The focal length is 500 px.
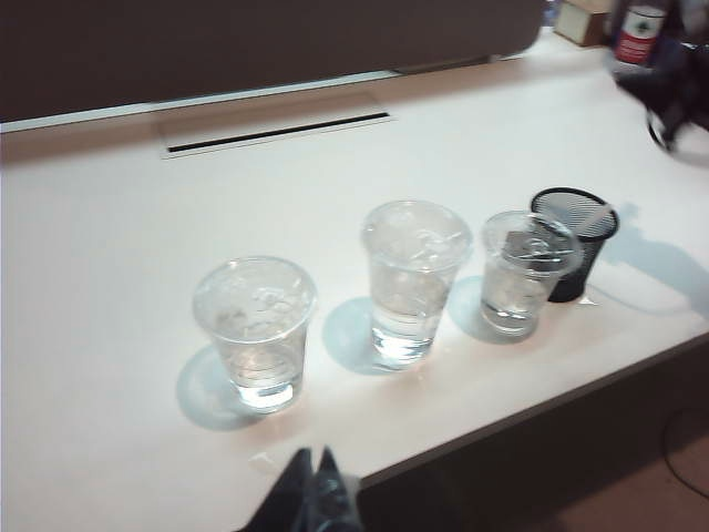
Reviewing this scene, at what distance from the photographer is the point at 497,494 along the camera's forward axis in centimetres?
114.3

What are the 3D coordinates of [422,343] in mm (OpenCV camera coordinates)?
(57, 73, 485)

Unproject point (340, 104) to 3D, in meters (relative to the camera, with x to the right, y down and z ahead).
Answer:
(-0.042, -0.293, 0.907)

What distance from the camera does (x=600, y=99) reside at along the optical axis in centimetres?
98.0

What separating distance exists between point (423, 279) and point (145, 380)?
283 millimetres

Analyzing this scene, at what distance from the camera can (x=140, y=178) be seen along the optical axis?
713mm

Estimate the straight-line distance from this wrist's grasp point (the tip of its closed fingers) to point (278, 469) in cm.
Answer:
36.1

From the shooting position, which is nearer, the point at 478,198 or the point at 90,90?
the point at 478,198

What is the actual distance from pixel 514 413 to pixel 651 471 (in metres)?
0.974

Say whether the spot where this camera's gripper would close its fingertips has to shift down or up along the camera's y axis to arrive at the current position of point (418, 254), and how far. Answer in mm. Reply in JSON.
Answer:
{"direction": "up", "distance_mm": 49}

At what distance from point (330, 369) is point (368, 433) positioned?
0.251 ft

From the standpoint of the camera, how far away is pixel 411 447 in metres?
0.445

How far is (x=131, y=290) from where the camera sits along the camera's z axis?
56.1cm

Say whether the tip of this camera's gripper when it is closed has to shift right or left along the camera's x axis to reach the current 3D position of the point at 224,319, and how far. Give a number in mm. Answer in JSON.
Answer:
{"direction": "left", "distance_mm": 97}

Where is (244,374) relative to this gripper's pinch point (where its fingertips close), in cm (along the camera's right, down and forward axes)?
(-8.9, 5.0, 31.8)

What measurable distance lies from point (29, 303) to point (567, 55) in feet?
3.694

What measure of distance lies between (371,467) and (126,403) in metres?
0.230

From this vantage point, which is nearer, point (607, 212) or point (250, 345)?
point (250, 345)

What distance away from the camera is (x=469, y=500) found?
113.1cm

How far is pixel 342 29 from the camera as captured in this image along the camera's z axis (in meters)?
0.884

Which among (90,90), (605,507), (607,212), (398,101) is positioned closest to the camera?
(607,212)

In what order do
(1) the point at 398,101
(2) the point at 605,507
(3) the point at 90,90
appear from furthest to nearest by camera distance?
(2) the point at 605,507 → (1) the point at 398,101 → (3) the point at 90,90

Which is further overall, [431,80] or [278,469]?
[431,80]

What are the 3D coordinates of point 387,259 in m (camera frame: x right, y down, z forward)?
(0.019, -0.006, 0.407)

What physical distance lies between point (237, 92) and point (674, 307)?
76.2cm

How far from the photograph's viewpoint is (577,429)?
1273 millimetres

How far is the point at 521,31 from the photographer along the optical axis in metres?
1.042
